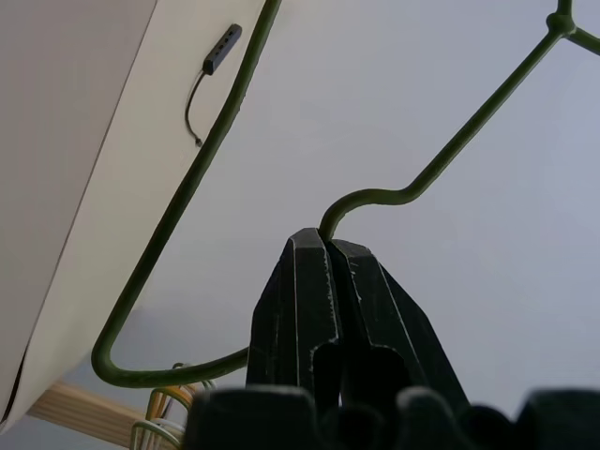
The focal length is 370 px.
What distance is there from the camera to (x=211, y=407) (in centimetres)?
4.9

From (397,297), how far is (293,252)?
0.02 m

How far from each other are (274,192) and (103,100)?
1.281ft

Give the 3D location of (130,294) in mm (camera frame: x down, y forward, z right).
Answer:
(18, 95, -43)

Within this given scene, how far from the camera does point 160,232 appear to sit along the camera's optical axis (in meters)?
0.10

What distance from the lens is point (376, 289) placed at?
0.230ft

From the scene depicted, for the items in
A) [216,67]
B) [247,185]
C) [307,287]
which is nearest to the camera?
[307,287]

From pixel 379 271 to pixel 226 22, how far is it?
0.44 m

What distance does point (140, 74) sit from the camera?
0.28 meters

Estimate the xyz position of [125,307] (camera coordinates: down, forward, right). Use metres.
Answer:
(0.022, 0.095, -0.044)

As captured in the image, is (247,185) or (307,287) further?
(247,185)

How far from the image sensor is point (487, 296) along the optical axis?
2.127ft

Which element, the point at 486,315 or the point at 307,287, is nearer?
the point at 307,287

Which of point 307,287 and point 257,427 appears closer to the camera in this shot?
point 257,427

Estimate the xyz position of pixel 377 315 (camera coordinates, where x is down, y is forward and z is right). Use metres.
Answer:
(0.016, 0.065, 0.014)

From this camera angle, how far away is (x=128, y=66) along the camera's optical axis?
262 mm

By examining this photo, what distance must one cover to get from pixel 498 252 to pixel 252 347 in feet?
2.24

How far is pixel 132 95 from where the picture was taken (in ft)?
0.92

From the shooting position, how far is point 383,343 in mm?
60

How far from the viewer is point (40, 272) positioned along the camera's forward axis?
0.890ft

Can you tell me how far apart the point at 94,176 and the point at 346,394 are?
27.6 cm

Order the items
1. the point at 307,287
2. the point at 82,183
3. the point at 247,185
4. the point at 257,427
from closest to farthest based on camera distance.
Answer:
the point at 257,427 → the point at 307,287 → the point at 82,183 → the point at 247,185
